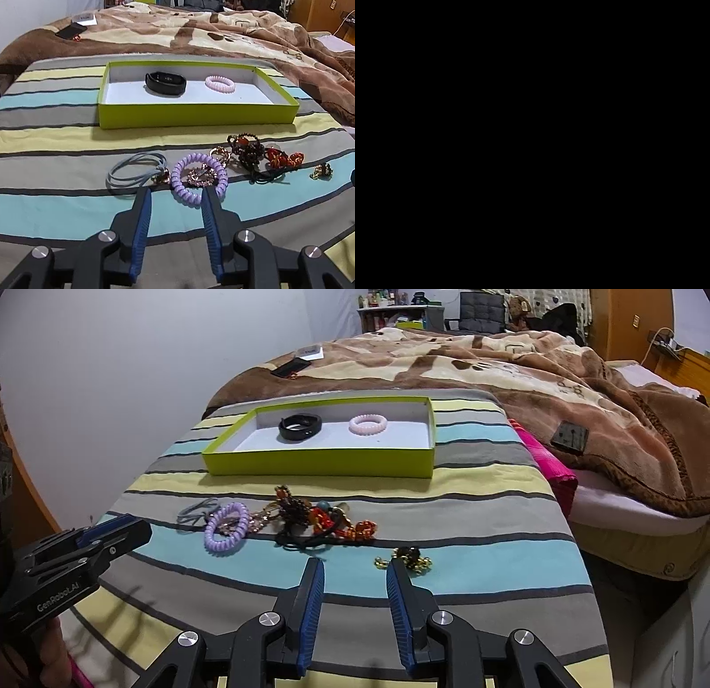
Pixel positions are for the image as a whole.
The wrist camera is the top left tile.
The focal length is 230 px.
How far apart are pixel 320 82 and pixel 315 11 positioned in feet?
4.61

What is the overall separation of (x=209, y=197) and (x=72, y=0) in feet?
7.67

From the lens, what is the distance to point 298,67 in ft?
2.55

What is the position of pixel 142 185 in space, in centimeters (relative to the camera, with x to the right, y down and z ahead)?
(-3.2, 3.7, 20.1)

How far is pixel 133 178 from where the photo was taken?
8.15 inches

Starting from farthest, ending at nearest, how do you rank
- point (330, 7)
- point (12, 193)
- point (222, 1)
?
point (222, 1) → point (330, 7) → point (12, 193)

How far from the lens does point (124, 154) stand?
23.0 cm

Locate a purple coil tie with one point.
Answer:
[199,178]

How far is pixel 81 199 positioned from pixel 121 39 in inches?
30.22

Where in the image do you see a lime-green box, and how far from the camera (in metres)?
(196, 117), 0.271 metres

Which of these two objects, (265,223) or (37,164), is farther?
(37,164)

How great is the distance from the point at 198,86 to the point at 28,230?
0.32 meters

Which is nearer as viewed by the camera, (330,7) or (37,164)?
(37,164)

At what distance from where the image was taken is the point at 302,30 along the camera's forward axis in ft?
3.84

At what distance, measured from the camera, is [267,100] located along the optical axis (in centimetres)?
36.3

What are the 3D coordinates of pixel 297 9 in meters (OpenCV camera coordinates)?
(1.272, -1.397, 1.800)

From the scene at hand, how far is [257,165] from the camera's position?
237mm

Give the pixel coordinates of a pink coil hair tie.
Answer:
(220, 83)

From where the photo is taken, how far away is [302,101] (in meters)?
0.38

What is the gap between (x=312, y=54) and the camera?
0.99 metres

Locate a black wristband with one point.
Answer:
(165, 83)
